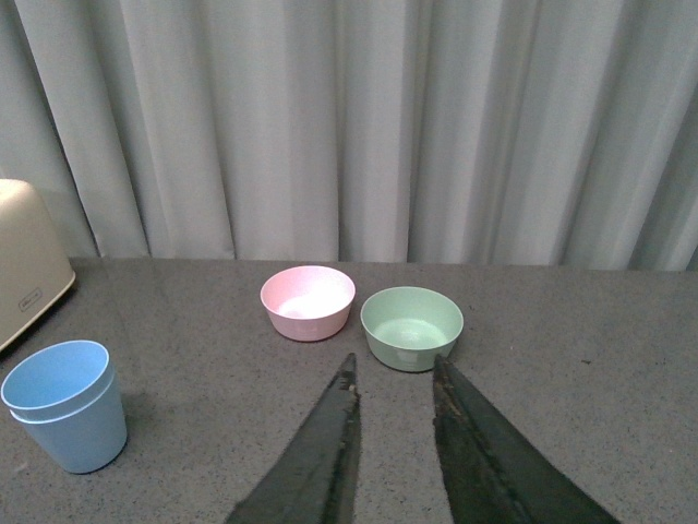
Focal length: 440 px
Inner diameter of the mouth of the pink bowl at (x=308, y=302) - 0.119 metres
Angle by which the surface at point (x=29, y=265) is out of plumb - 0 degrees
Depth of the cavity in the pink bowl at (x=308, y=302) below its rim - 0.046 metres
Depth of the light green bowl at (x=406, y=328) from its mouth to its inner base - 0.044 metres
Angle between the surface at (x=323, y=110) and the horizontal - 87 degrees
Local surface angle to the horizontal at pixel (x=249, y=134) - 88 degrees
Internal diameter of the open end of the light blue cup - 0.070 metres
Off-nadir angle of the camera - 61 degrees
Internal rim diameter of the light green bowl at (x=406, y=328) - 0.113 metres
